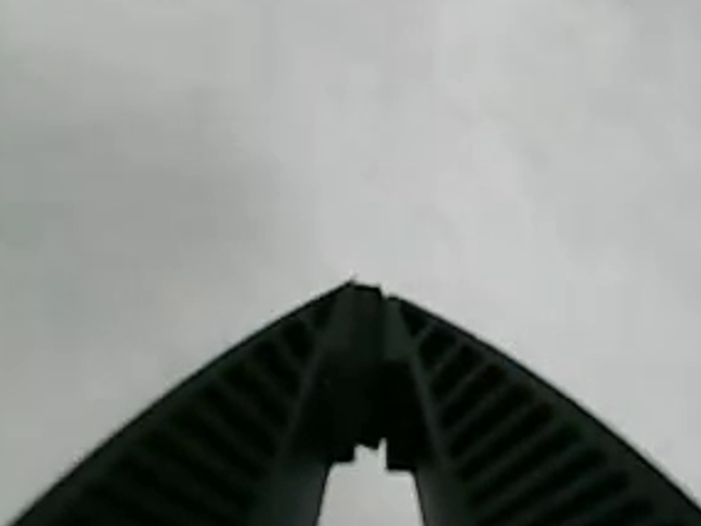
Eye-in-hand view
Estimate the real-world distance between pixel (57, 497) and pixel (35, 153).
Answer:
6.3 centimeters or so.
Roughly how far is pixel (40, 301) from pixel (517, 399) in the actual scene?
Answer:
7.4 centimeters or so.
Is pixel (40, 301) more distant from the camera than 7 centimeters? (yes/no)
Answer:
yes
